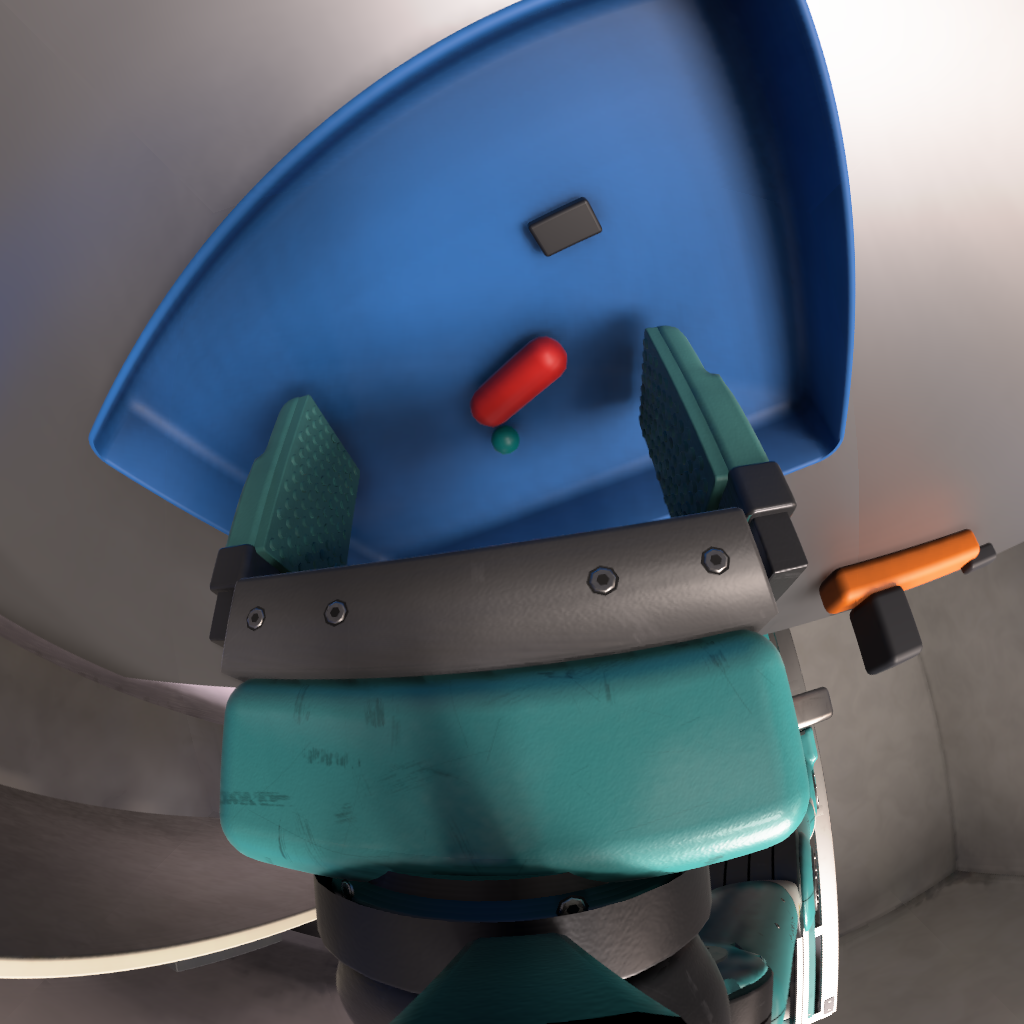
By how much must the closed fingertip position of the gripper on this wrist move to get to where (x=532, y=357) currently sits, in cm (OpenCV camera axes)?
(1.4, -1.0, -1.2)

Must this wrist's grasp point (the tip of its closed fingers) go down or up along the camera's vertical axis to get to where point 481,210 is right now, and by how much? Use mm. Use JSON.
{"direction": "up", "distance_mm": 41}

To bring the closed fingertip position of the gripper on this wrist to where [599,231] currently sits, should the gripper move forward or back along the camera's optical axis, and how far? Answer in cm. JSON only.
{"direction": "back", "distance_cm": 3.6}

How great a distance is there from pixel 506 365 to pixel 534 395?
1.2cm

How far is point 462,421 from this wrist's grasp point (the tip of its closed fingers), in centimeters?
2.4

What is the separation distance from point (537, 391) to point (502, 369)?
0.47 inches

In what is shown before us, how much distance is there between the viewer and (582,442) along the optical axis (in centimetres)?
16.3

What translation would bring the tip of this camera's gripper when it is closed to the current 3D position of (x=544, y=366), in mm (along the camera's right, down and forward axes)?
(18, -8, -11)

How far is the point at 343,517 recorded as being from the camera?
128 millimetres

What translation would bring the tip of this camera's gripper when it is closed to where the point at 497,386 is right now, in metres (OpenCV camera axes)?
(0.005, -0.004, -0.004)

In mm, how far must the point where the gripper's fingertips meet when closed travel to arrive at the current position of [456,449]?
37

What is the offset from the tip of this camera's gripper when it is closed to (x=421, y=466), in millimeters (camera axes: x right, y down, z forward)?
(-26, 14, 40)

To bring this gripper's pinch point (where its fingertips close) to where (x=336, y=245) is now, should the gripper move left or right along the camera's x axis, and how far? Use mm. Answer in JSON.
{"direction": "left", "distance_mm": 36}

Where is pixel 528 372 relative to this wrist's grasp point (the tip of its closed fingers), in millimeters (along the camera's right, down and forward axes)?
(13, -7, -10)

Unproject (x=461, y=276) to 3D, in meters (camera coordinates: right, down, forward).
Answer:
(-0.013, -0.062, 0.104)

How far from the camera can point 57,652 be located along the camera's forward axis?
55.7 cm

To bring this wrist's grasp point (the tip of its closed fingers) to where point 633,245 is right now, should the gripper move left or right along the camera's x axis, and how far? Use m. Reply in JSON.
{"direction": "right", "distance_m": 0.041}

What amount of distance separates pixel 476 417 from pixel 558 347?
0.108ft

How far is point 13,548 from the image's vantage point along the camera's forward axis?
7.60 inches

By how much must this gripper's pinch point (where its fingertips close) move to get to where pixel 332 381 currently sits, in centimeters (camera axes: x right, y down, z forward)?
(-4.8, -1.0, 0.1)
